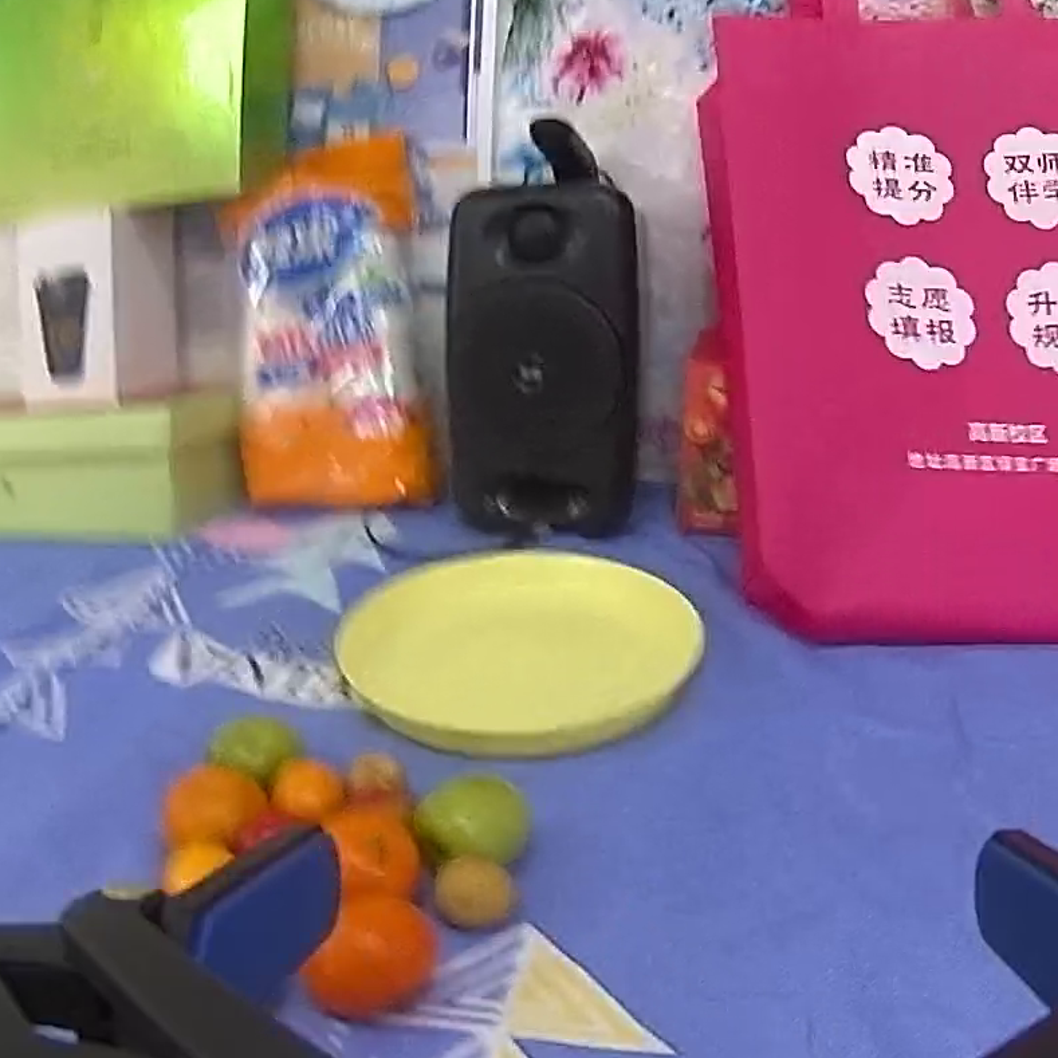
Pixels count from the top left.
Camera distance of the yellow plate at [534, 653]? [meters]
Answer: 0.518
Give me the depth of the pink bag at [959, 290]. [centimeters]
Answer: 55.9
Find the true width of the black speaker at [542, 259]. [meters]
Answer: 0.124
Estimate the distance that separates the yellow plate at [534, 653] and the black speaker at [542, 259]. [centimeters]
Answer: 25.9
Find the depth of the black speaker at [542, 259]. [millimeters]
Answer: 607
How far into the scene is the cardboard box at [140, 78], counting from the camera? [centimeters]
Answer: 59.5
